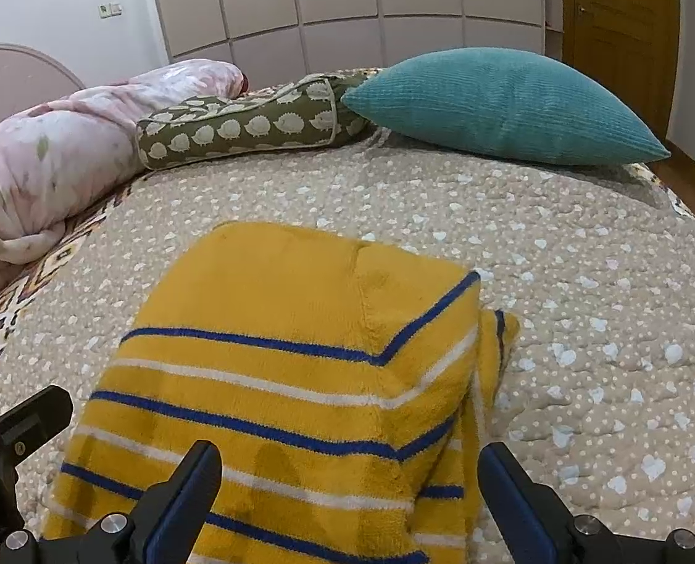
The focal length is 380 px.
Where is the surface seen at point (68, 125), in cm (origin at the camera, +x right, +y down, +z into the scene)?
(-48.2, -30.1, 49.4)

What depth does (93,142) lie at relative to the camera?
539mm

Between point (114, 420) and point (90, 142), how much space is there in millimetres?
611

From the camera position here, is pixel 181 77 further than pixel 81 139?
Yes

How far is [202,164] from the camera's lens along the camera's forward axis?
2.024 feet

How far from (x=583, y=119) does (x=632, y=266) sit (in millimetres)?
211

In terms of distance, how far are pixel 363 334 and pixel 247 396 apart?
0.059 m

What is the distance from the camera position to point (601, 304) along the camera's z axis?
254 millimetres

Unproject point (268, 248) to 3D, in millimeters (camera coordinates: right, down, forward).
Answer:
(-50, -22, 236)

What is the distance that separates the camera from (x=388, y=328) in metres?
0.168

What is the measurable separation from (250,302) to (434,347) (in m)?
0.097

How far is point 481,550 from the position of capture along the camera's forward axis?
13.6 cm

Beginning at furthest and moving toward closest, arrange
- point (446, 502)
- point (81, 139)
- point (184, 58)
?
point (184, 58)
point (81, 139)
point (446, 502)

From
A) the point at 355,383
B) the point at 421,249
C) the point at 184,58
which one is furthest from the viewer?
the point at 184,58

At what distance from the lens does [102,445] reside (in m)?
0.138

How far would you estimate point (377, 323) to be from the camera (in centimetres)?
17.2

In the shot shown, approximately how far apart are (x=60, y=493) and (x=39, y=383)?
0.207 meters

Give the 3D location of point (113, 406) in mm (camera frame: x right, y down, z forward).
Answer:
(-116, 57, 153)

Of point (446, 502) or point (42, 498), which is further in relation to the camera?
point (42, 498)

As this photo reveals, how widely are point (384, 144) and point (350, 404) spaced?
1.601ft

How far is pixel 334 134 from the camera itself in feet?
1.746

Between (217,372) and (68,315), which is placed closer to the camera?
(217,372)

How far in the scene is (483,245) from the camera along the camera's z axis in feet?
1.070
